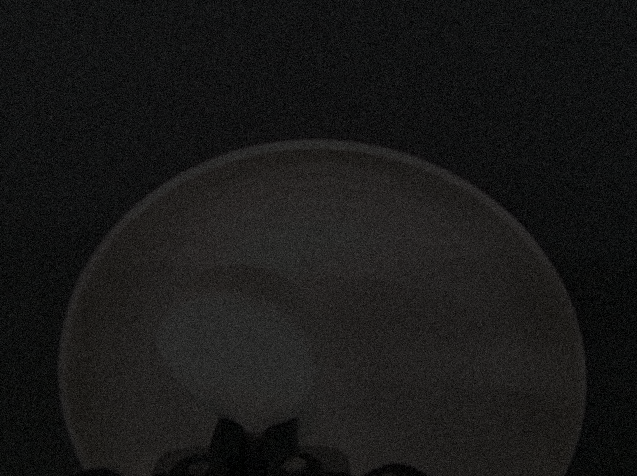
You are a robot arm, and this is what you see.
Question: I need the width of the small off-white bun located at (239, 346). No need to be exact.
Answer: Best guess: 42 millimetres.

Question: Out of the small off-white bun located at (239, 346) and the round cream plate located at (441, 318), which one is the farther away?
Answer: That would be the round cream plate.

